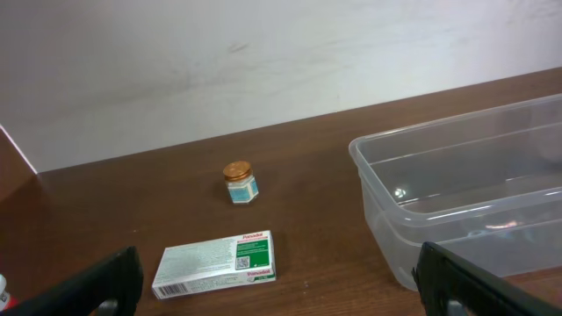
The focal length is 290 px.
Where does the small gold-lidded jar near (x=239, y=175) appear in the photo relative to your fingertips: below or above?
above
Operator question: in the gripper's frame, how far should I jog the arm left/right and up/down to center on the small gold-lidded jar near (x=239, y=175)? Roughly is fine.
2in left, then 5in down
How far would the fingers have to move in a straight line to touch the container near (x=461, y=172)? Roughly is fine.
12in
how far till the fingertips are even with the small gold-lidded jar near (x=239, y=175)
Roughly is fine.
11in
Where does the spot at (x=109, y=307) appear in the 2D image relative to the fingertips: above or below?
below
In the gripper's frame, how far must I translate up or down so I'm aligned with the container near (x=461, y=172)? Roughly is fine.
3in down
